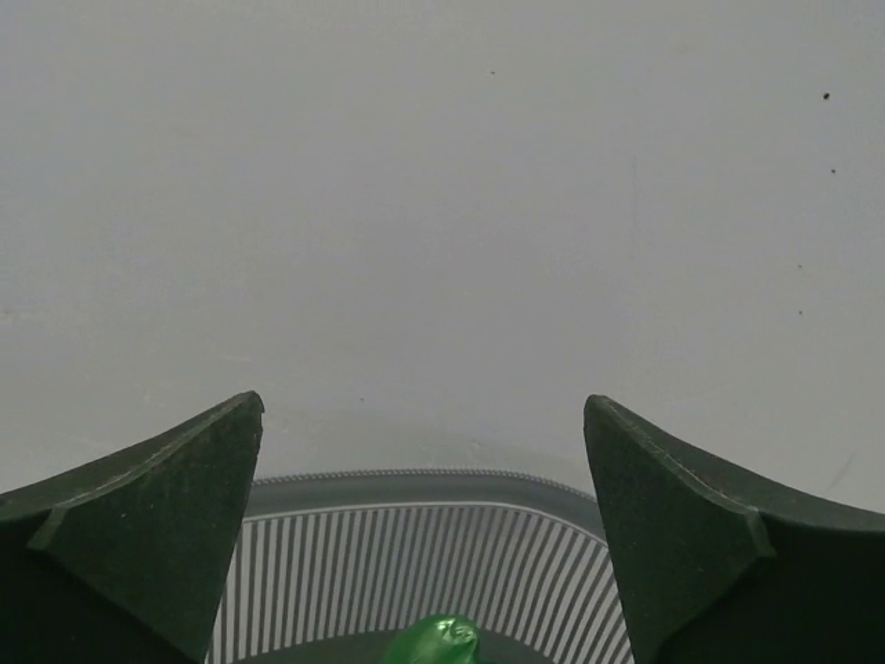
| measured fingertip distance to the green bottle | 16.0 cm |
